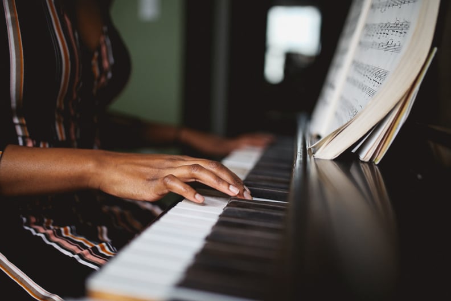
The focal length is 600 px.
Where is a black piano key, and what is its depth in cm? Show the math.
Position in the image: (225, 283)
Edge pixels: (184, 277), (267, 289)
Apparent size = √((267 - 184)² + (289 - 277)²) = 84 px
Physical size ≈ 8.5 cm
Depth = focal length · physical size / apparent size = 600 · 8.5 / 84 = 60.7 cm
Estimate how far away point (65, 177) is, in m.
0.87
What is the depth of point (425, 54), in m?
0.74
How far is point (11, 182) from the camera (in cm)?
85.5
